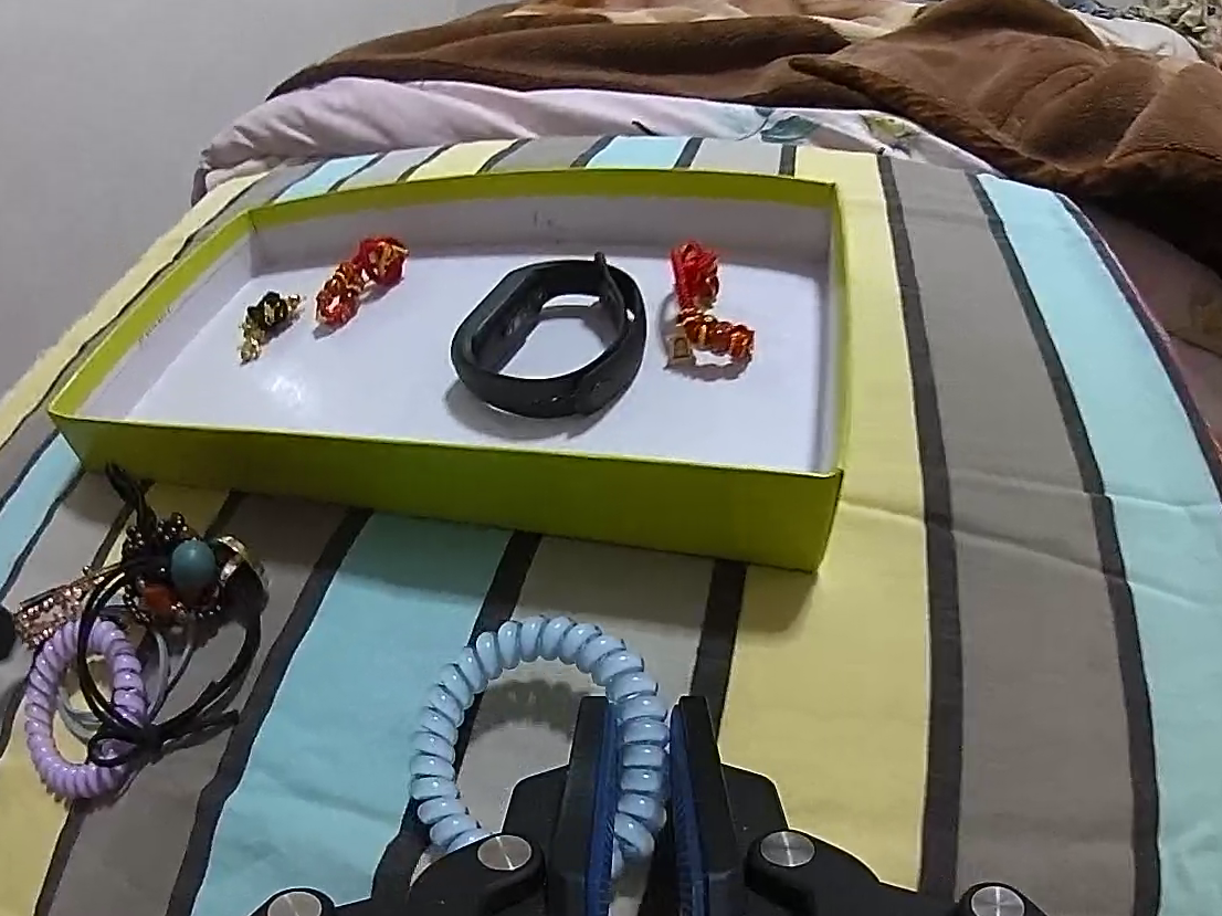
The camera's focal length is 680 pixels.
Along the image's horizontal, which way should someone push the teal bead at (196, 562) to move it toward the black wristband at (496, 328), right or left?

right

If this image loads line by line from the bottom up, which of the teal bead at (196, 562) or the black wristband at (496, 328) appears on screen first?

the teal bead

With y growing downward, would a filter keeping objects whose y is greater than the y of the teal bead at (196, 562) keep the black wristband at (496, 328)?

no

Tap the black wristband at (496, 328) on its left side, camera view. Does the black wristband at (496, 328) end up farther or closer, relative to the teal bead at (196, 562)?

farther

